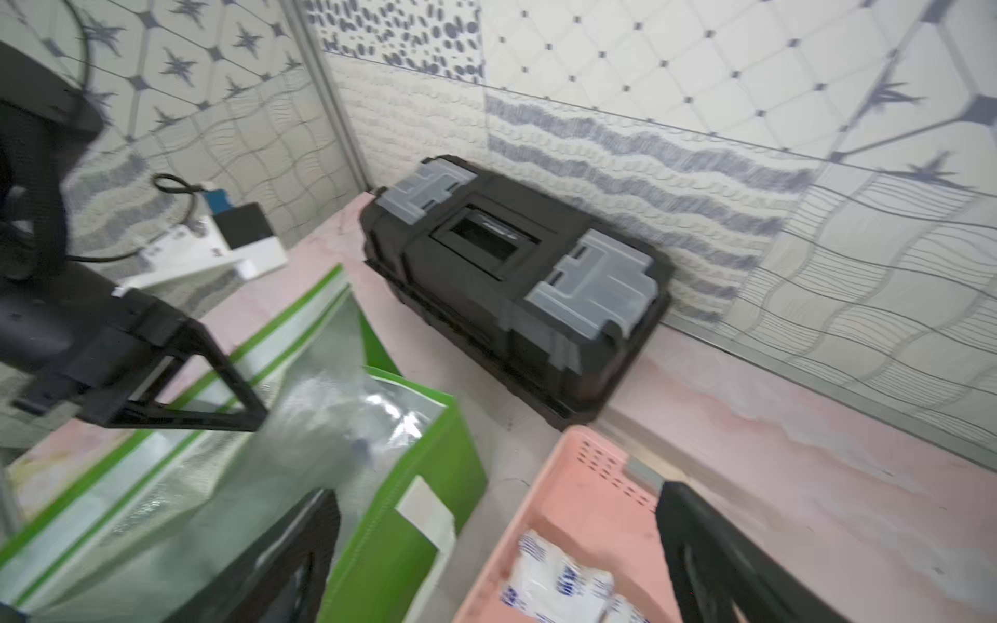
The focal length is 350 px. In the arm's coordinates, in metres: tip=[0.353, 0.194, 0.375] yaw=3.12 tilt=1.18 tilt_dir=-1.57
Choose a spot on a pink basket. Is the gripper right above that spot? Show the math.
Pink basket: at (587, 507)
Where the gripper would land: (512, 593)
Gap right in the image ≈ 0.090 m
Gap up in the image ≈ 0.076 m
Image right, in the arm's axes = (cos(yaw), sin(yaw)) = (cos(3.12), sin(3.12)) = (-1.000, 0.022)
Image up, in the arm's axes = (-sin(yaw), cos(yaw)) = (-0.022, -1.000)
Move = gap right * image right + gap up * image up = 0.090 * (-1.000, 0.022) + 0.076 * (-0.022, -1.000) = (-0.092, -0.074) m
Goal = tip + move = (0.353, 0.194) + (-0.092, -0.074) = (0.261, 0.120) m
Length of the move = sqrt((-0.092)^2 + (-0.074)^2) = 0.118 m
Lined up (within 0.02 m)? 0.118 >= 0.02, so no
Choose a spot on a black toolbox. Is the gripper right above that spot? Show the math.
Black toolbox: at (521, 275)
Where the gripper would land: (512, 593)
Gap right in the image ≈ 0.020 m
Gap up in the image ≈ 0.252 m
Image right, in the arm's axes = (cos(yaw), sin(yaw)) = (cos(3.12), sin(3.12)) = (-1.000, 0.022)
Image up, in the arm's axes = (-sin(yaw), cos(yaw)) = (-0.022, -1.000)
Move = gap right * image right + gap up * image up = 0.020 * (-1.000, 0.022) + 0.252 * (-0.022, -1.000) = (-0.026, -0.252) m
Goal = tip + move = (0.353, 0.194) + (-0.026, -0.252) = (0.327, -0.058) m
Length of the move = sqrt((-0.026)^2 + (-0.252)^2) = 0.253 m
Lined up (within 0.02 m)? 0.253 >= 0.02, so no
